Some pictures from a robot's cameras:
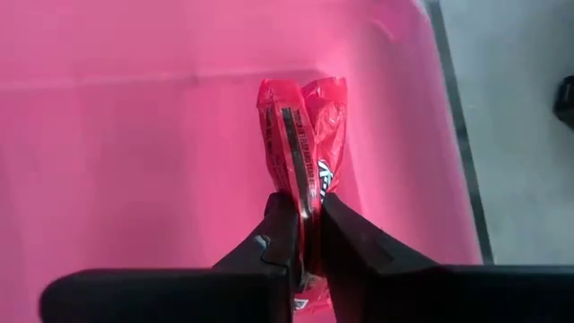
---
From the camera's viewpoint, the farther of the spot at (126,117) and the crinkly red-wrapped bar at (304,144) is the spot at (126,117).
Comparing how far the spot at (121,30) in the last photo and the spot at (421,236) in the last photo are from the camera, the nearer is the spot at (121,30) in the last photo.
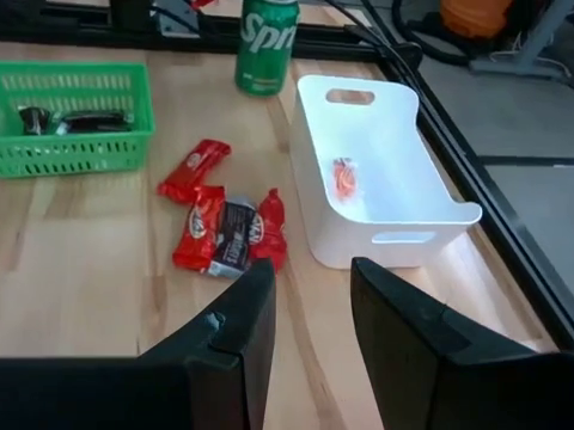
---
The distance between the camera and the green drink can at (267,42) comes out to 429 mm.
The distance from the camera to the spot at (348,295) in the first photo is 74 mm.
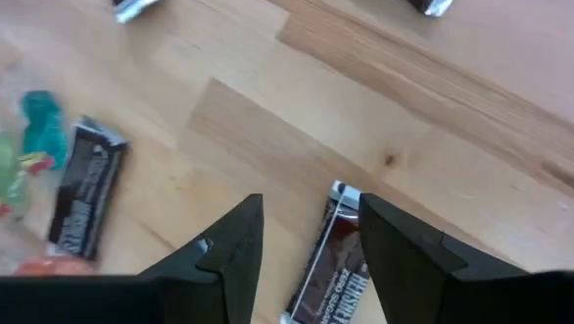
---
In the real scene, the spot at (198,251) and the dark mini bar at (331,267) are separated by 98 mm, point to point.
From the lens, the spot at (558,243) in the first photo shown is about 255 mm away.
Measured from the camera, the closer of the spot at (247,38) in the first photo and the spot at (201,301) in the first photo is the spot at (201,301) in the first photo.
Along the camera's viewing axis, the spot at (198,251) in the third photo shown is 66 mm out.
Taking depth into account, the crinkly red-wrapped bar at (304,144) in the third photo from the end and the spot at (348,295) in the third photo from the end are 49 mm apart.
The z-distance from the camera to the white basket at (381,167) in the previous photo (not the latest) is 452 mm.
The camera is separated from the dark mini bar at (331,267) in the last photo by 150 mm.
